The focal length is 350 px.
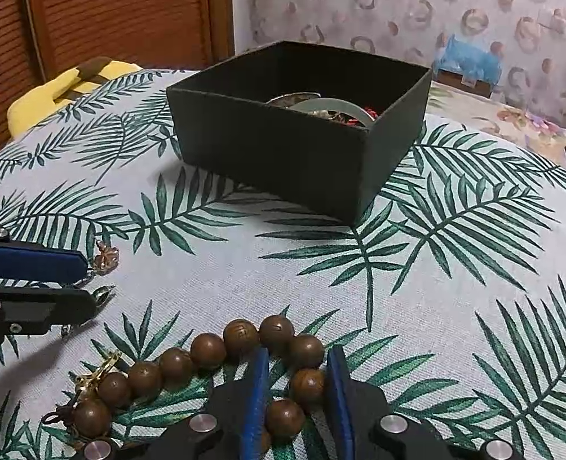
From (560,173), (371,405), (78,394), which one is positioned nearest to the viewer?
(371,405)

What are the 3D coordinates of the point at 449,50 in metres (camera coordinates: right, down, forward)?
(0.918, -1.054, 1.622)

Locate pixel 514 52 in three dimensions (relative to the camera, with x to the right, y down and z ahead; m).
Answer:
(1.258, -1.047, 1.431)

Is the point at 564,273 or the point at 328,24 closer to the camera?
the point at 564,273

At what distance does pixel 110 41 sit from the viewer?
0.856 meters

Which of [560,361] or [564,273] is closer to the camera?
[560,361]

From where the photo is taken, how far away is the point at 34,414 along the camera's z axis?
0.106 metres

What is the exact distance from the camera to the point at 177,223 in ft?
0.610

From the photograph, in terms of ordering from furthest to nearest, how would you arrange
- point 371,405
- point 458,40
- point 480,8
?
point 458,40, point 480,8, point 371,405

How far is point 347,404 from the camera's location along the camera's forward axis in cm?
8.5

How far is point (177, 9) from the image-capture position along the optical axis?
1041 millimetres

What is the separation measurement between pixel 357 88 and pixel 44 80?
0.900 meters

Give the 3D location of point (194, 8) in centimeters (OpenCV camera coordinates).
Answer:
(-34.4, -86.2, 111.1)

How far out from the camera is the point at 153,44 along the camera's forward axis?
3.346 feet

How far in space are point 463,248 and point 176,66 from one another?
1.282m

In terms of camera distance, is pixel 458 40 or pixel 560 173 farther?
pixel 458 40

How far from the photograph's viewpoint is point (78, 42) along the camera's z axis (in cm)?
75.4

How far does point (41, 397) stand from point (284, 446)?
0.109 metres

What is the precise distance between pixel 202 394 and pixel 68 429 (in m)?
0.061

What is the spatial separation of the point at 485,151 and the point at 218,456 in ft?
0.889

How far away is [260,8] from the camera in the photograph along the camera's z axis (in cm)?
197.2

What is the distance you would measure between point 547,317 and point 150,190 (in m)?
0.239

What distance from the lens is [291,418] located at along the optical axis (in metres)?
0.100
